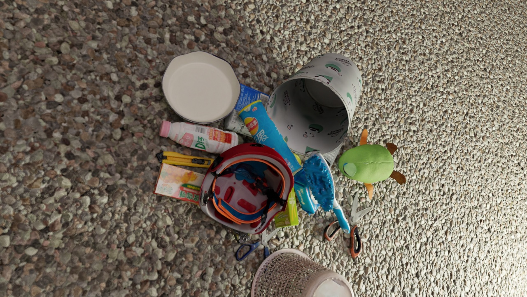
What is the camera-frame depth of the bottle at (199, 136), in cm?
97.4
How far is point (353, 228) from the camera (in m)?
1.16
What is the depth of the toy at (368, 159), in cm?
121.1
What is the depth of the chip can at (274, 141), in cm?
98.0
